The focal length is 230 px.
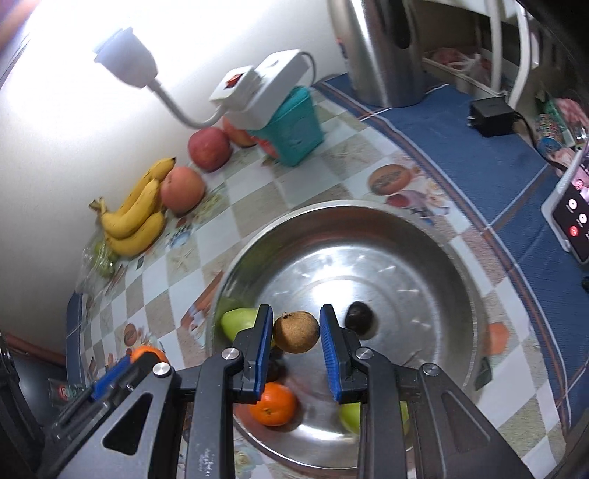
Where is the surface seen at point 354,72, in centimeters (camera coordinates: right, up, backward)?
(9.3, 27.4, -25.2)

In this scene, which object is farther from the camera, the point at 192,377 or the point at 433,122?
the point at 433,122

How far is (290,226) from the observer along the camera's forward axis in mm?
215

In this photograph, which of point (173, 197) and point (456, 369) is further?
point (173, 197)

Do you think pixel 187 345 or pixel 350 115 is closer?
pixel 187 345

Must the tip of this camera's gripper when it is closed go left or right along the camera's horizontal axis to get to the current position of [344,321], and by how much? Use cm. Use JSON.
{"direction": "right", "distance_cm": 4.4}

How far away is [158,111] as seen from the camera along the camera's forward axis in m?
0.30

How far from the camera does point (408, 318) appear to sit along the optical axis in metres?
0.17

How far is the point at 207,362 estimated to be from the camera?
73 millimetres

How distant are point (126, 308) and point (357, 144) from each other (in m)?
0.46

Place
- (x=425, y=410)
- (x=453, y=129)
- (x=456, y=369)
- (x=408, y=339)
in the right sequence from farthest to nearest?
(x=453, y=129) → (x=408, y=339) → (x=456, y=369) → (x=425, y=410)

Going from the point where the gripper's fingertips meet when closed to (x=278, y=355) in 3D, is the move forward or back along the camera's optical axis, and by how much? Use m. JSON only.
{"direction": "forward", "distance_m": 0.070}

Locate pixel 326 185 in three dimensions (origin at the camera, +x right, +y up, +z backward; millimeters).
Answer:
(39, 78, -252)

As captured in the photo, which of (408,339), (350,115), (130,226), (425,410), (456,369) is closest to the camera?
(425,410)

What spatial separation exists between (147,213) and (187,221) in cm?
8.4

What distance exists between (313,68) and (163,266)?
0.45 metres

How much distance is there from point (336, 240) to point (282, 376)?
0.14 m

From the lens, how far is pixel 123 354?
287 mm

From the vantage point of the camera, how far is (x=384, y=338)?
17.1 cm

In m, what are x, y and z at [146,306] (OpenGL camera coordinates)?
(-0.232, -0.083, -0.296)

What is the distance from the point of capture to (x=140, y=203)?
1.013 feet

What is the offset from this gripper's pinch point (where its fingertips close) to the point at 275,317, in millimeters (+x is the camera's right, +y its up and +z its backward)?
(-19, -26, -85)

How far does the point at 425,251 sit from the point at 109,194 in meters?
0.58

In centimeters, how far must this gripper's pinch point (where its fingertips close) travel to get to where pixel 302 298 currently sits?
8.4

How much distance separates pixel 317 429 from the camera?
0.510ft

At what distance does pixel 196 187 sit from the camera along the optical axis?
0.31 meters

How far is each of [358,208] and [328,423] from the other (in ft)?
0.64
